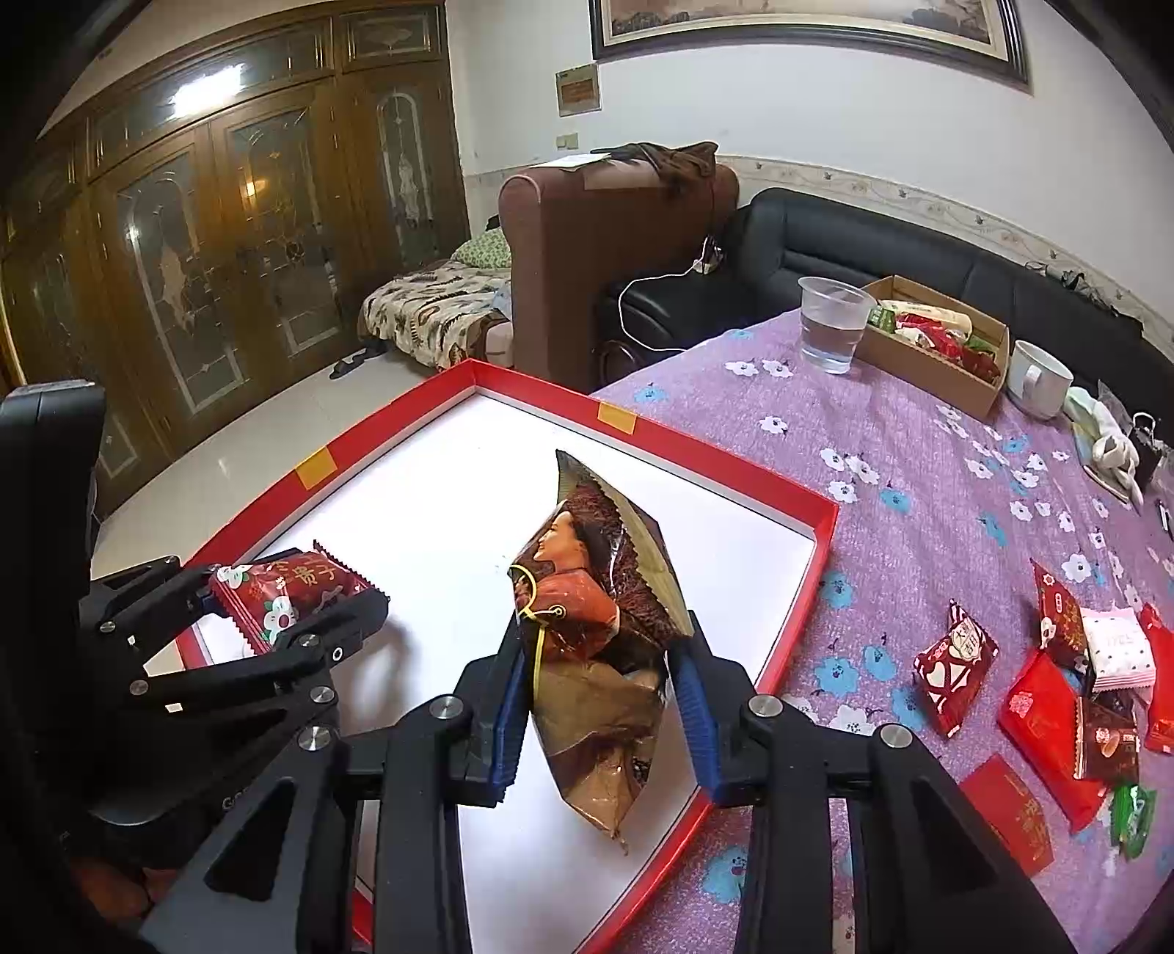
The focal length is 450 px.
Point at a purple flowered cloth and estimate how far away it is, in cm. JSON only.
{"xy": [947, 501], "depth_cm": 23.7}
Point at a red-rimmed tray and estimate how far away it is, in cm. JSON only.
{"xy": [434, 488], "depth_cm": 24.9}
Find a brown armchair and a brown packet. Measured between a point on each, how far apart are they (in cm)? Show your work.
Brown armchair: pixel (593, 227), depth ≈ 111.6 cm
Brown packet: pixel (596, 591), depth ≈ 10.3 cm
Gap in the image plane ≈ 81.5 cm
Depth gap = 111.6 − 10.3 = 101.3 cm
Total distance = √(gap in the image plane² + depth gap²) = √(81.5² + 101.3²) = 130.0 cm
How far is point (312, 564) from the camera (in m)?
0.155
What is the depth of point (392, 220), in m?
2.316
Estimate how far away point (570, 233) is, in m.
1.090
